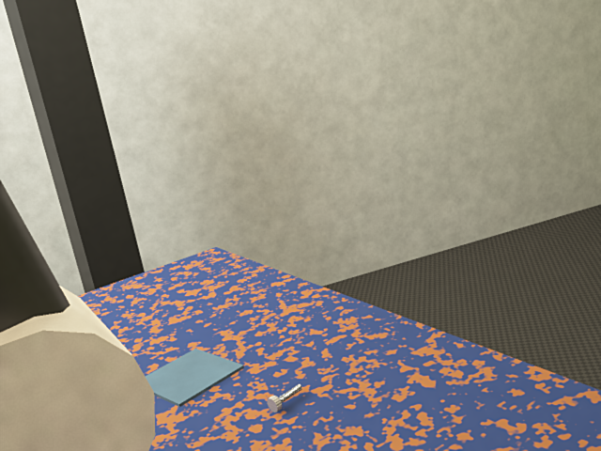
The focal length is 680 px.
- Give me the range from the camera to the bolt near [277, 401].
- 52.1 centimeters.
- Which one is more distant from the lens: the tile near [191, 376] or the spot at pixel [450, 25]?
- The spot at pixel [450, 25].
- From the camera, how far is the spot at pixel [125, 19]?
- 268.3 centimeters.
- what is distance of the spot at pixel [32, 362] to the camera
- 28.2 centimeters.
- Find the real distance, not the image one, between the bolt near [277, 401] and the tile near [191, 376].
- 11.1 centimeters.
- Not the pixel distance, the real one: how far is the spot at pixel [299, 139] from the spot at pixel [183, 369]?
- 246.5 centimeters.
